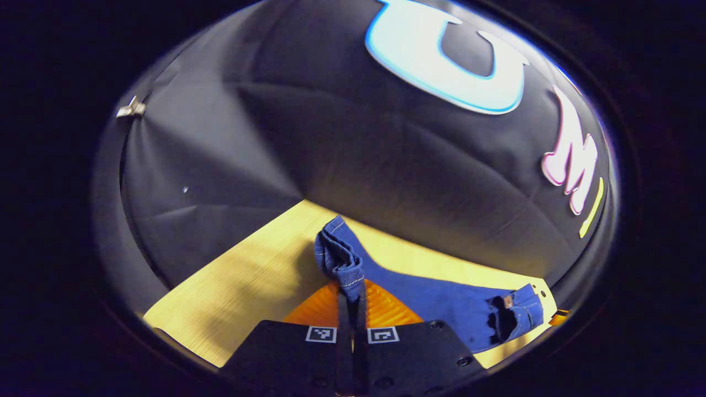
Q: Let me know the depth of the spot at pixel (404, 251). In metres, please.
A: 0.390 metres
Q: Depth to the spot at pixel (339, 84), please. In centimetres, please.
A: 22.6 centimetres
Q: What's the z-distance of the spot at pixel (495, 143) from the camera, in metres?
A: 0.210 metres
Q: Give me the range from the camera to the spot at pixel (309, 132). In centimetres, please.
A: 29.9 centimetres
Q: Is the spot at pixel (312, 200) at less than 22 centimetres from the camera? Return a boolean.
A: false
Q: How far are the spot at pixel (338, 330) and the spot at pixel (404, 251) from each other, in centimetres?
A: 35.4 centimetres
